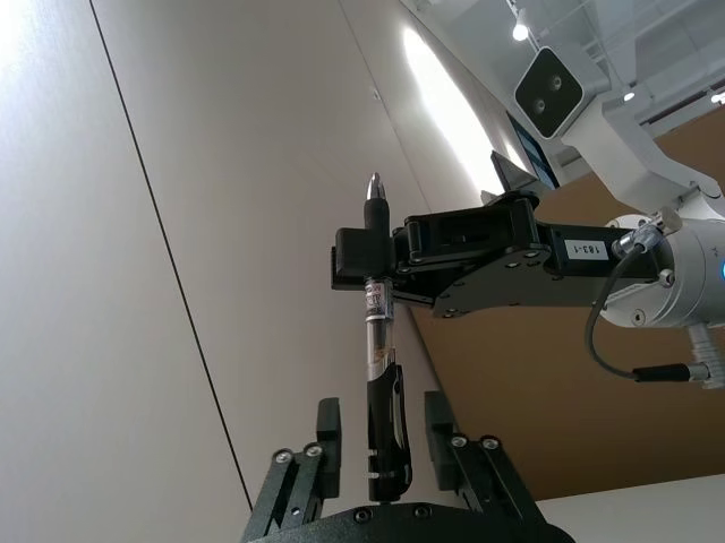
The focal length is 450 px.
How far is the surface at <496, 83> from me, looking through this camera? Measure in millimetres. 3523 millimetres
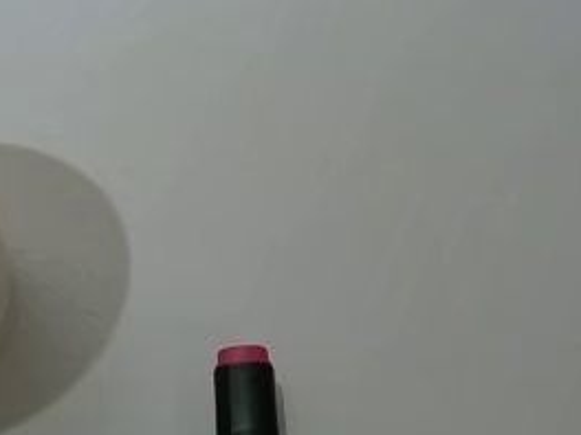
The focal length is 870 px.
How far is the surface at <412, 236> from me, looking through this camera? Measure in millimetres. 237 millimetres
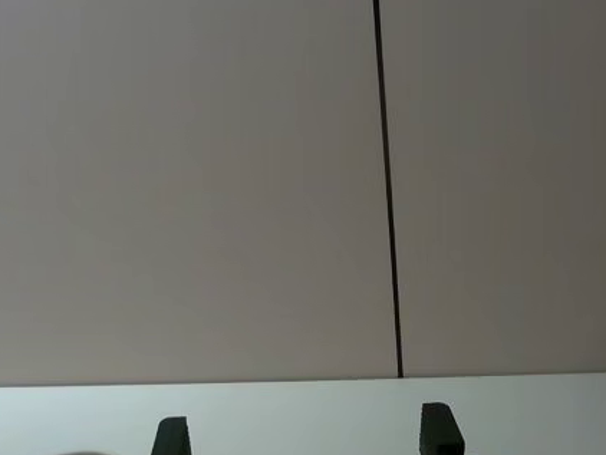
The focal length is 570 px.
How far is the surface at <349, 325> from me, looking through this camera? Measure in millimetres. 504 millimetres
